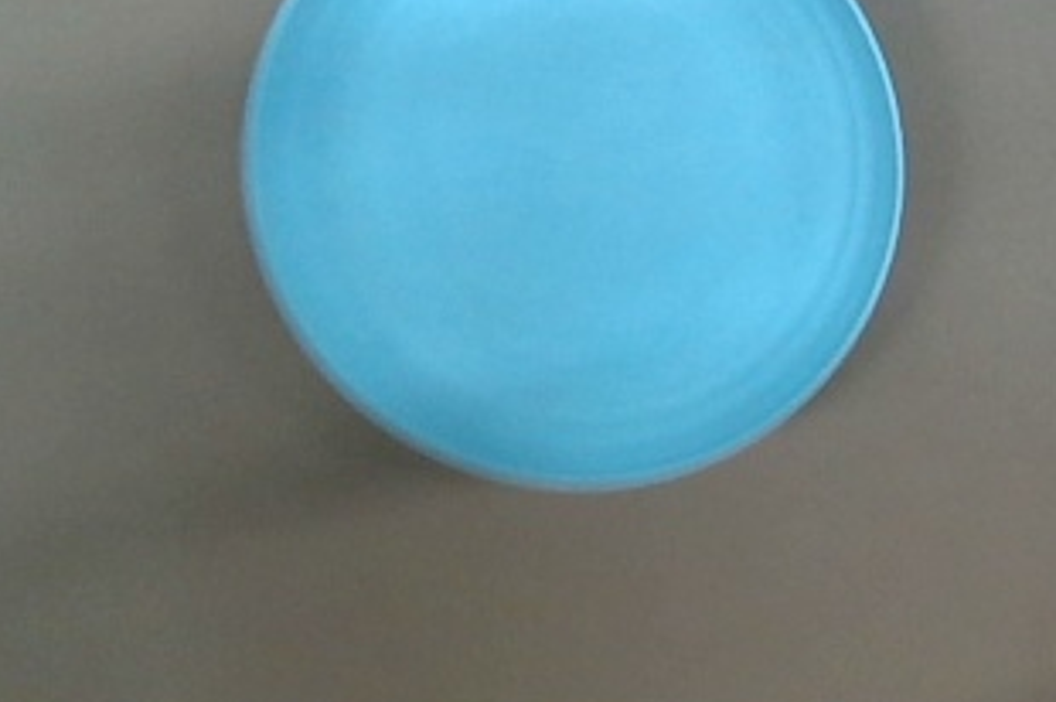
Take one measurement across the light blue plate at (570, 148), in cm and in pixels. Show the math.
Physical span ≈ 20.1 cm
Opposite edges: (246, 165), (901, 165)
Span in pixels = 901 − 246 = 655 px
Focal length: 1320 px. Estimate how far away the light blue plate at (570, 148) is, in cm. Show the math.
Depth = focal length × physical span / span in pixels = 1320 × 20.1 / 655 = 40.5 cm
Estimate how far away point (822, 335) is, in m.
0.428
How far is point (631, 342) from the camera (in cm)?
43.3
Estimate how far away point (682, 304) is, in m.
0.429
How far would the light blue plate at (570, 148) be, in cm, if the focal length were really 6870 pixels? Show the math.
Depth = focal length × physical span / span in pixels = 6870 × 20.1 / 655 = 210.8 cm
